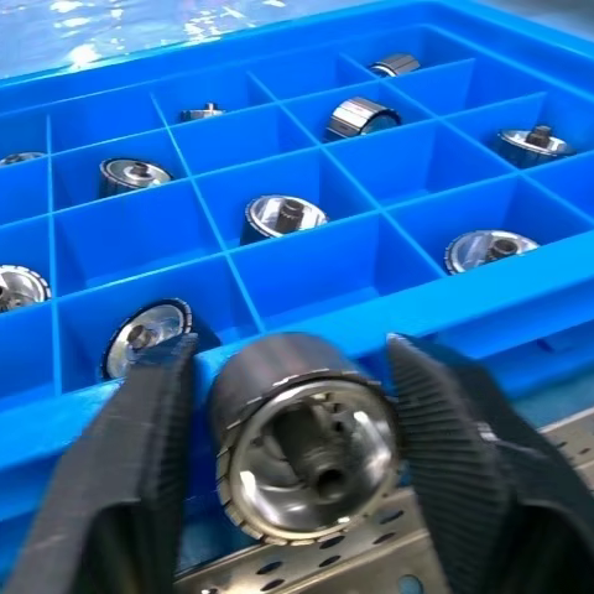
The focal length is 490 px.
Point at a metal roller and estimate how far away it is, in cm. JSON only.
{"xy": [305, 430], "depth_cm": 7.9}
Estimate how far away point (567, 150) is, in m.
0.196
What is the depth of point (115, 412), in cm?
7.0
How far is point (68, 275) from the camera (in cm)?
17.7
